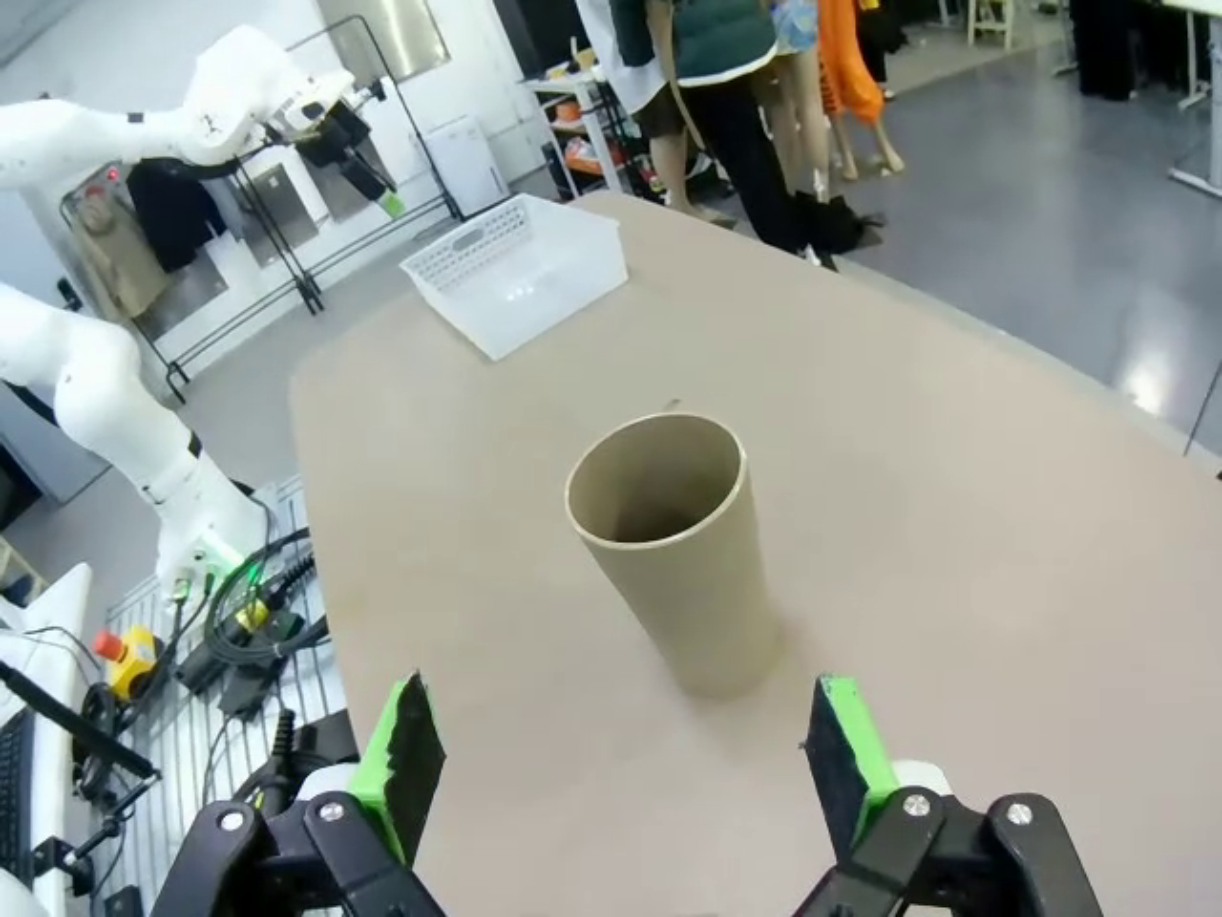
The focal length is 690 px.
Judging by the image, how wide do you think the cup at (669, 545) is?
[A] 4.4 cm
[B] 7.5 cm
B
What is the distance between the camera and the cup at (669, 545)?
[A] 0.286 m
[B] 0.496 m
A
